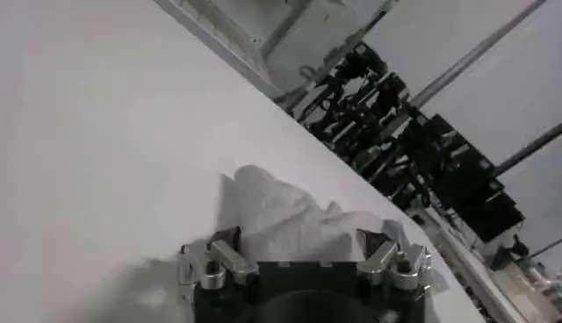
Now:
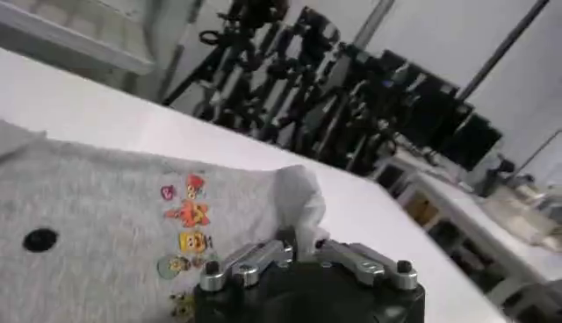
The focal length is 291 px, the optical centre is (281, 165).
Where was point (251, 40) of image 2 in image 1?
[343, 87]
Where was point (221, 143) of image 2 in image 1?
[344, 170]
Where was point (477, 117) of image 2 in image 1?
[505, 195]
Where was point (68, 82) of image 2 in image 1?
[280, 112]
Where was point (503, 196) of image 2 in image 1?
[514, 272]
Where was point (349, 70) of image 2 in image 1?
[408, 127]
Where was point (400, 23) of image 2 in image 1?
[457, 95]
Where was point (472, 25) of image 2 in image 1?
[520, 113]
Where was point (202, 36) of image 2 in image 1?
[302, 70]
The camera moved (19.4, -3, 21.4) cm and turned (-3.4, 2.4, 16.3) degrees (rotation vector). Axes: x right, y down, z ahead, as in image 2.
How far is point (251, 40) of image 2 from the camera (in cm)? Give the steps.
In image 1: (343, 87)
Lens distortion: small
Without the rotation = (343, 87) rotated by (3.4, -2.4, -16.3) degrees = (305, 56)
Parallax in x = 305 - 251 = 54 px
Pixels from centre = 305 - 281 = 24 px
Depth = (focal length × move right - pixels from centre × move ahead) / parallax = (291 × 19.4 - 24 × 21.4) / 54 = (5645.4 - 513.6) / 54 = 5131.8 / 54 = 95.0 cm
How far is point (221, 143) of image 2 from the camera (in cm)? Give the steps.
In image 1: (344, 170)
Lens distortion: small
Without the rotation = (344, 170) rotated by (3.4, -2.4, -16.3) degrees = (328, 137)
Parallax in x = 328 - 221 = 107 px
Pixels from centre = 328 - 281 = 47 px
Depth = (focal length × move right - pixels from centre × move ahead) / parallax = (291 × 19.4 - 47 × 21.4) / 107 = (5645.4 - 1005.8) / 107 = 4639.6 / 107 = 43.4 cm
